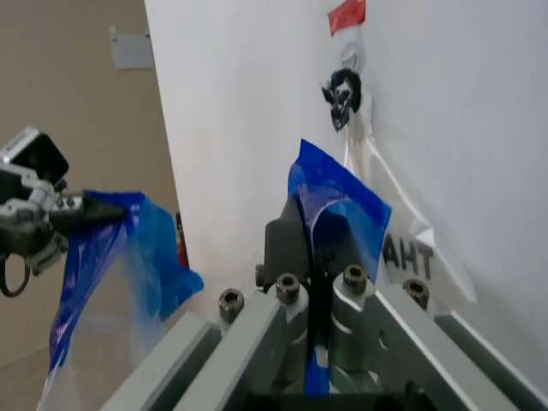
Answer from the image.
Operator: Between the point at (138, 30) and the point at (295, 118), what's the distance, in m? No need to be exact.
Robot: 2.23 m
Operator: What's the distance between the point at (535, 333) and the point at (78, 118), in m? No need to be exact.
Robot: Around 2.40 m, point to point.
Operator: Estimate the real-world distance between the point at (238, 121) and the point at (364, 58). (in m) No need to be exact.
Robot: Roughly 0.30 m in a straight line.
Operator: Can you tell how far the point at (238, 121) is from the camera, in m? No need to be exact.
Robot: About 0.58 m from the camera.
